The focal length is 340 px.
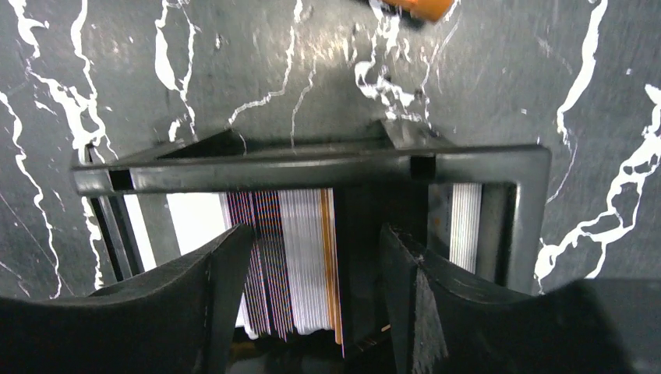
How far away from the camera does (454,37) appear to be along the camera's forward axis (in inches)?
6.01

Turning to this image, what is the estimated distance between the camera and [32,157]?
186mm

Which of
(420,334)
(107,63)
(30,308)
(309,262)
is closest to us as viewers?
(30,308)

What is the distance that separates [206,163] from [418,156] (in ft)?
0.211

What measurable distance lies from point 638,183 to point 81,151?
0.955ft

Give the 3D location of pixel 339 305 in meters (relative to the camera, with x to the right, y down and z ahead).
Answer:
(0.004, 0.051, 0.151)

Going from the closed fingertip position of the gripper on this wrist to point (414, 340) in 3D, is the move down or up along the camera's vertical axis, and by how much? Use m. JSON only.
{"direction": "down", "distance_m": 0.021}

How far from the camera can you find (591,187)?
0.556ft

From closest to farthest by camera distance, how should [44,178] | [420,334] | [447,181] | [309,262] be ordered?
[420,334] → [447,181] → [309,262] → [44,178]

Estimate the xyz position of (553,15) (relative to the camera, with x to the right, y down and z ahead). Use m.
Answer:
(0.098, -0.077, 0.147)

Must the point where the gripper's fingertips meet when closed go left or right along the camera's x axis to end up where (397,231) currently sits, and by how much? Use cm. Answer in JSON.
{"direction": "right", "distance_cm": 3.3}

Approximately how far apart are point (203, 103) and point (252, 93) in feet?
0.086

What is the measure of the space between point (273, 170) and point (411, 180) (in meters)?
0.042

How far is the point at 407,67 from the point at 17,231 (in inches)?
9.59

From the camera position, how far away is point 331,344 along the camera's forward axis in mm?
157

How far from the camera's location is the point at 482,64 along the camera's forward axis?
15.5cm

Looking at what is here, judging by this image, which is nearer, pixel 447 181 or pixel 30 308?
pixel 30 308

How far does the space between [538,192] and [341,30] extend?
0.108 meters

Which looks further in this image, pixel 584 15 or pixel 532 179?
pixel 584 15

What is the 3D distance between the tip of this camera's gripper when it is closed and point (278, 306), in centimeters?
3.9

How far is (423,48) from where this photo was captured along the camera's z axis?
15.5cm

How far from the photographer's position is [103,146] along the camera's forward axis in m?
0.181

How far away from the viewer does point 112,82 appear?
0.556 ft

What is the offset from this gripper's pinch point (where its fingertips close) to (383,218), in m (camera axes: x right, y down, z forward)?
(0.030, -0.006, -0.008)

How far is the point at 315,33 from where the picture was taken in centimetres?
15.6

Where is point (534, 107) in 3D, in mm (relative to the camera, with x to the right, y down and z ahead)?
(97, -39, 160)

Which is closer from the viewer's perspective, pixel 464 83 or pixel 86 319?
pixel 86 319
